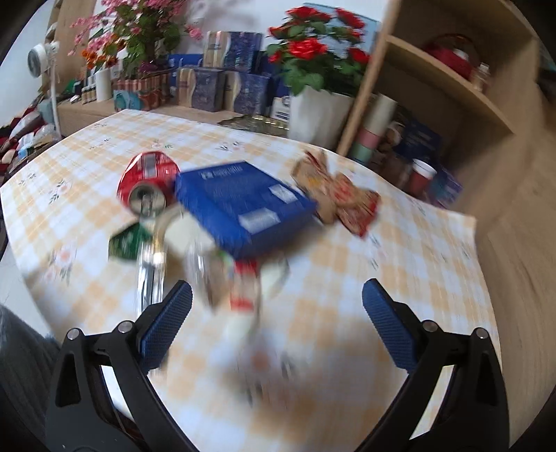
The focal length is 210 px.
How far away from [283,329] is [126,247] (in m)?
0.180

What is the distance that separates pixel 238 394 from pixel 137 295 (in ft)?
0.436

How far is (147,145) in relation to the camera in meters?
0.386

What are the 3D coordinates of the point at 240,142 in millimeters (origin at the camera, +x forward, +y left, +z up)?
(472, 90, 189)

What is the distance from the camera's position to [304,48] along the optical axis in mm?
322

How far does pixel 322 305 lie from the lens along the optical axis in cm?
22.1

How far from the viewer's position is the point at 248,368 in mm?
157

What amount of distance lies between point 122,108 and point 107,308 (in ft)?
2.778

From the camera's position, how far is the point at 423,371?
1.63 inches

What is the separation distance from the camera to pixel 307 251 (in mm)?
276

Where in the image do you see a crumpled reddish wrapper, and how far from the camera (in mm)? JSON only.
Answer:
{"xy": [347, 201], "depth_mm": 304}

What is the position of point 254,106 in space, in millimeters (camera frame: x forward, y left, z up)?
(697, 86, 422)

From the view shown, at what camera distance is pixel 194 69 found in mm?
611

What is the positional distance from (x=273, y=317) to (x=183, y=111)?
0.779 m

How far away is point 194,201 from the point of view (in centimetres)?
21.8

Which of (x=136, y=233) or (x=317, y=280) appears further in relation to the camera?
(x=317, y=280)

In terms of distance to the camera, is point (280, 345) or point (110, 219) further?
point (110, 219)

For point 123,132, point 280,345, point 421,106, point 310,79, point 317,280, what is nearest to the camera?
point 280,345
